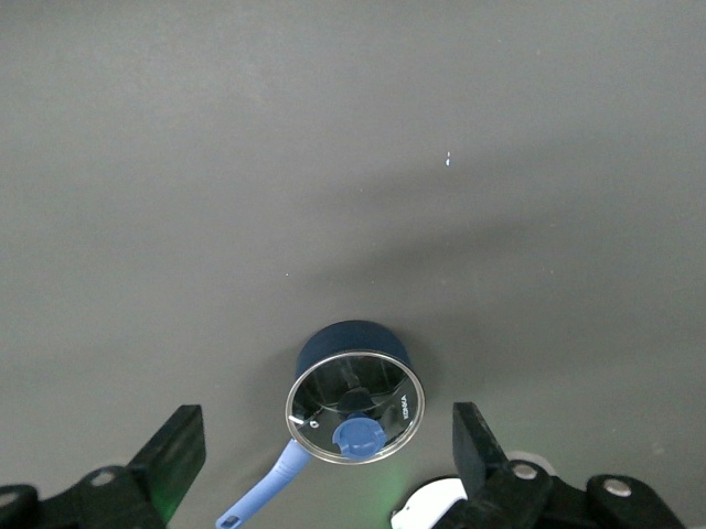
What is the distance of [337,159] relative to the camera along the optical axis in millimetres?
494

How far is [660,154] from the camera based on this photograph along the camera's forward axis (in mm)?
519

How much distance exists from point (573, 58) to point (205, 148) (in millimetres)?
422

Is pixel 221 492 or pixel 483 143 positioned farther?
pixel 221 492

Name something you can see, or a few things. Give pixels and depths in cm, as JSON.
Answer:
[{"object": "blue saucepan", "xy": [354, 391], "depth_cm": 54.1}]

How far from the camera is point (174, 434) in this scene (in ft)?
0.424

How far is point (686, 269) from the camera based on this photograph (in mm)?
582

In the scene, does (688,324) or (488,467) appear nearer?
(488,467)

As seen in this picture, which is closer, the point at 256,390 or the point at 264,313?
the point at 264,313

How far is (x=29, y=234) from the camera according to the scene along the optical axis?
1.643 ft

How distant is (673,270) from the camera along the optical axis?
0.581m

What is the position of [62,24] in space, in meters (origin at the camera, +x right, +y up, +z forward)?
(-0.295, 0.245, 0.425)

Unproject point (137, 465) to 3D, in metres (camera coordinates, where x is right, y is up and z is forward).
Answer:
(-0.060, -0.054, 0.116)

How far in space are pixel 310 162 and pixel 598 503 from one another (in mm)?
449

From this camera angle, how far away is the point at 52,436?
0.612 meters

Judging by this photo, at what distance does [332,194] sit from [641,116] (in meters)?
0.376

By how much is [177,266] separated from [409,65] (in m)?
0.361

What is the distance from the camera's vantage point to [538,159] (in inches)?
20.08
